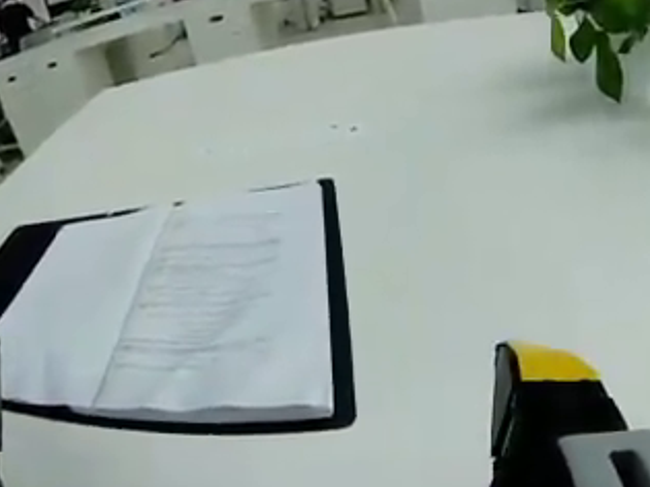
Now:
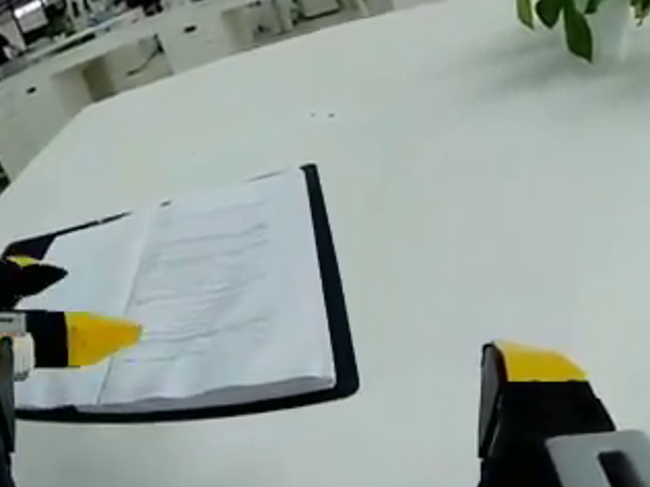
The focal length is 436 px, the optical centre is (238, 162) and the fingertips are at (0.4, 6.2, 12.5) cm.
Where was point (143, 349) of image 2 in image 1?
[142, 356]
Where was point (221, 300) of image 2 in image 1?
[226, 314]
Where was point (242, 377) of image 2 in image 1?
[239, 398]
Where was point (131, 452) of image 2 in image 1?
[124, 459]
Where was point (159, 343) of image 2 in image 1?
[159, 352]
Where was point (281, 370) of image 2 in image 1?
[279, 395]
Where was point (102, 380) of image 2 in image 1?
[98, 383]
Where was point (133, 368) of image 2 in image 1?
[130, 374]
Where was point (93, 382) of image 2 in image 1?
[90, 384]
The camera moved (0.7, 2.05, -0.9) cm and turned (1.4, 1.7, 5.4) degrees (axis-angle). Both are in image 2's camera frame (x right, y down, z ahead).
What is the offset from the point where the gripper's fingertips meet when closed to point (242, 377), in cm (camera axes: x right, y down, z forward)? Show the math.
Same point in image 1: (239, 398)
Lens distortion: too large to triangulate
Depth: about 28.1 cm
Right of the camera: about 0.3 cm
Down from the camera: about 15.2 cm
From the fingertips = (right, down, depth) - fingertips = (0.3, 15.2, 28.1) - (0.4, 6.2, 12.5) = (-0.1, 9.0, 15.6) cm
If I closed now, would that point be between the fingertips? no
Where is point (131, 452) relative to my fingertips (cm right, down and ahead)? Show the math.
Same point in image 1: (124, 459)
Lens distortion: too large to triangulate
Depth: about 26.0 cm
Right of the camera: about -7.8 cm
Down from the camera: about 21.2 cm
From the fingertips = (right, down, depth) - fingertips = (-7.8, 21.2, 26.0) - (0.4, 6.2, 12.5) = (-8.2, 15.0, 13.5) cm
If I closed now, would that point be between the fingertips? no
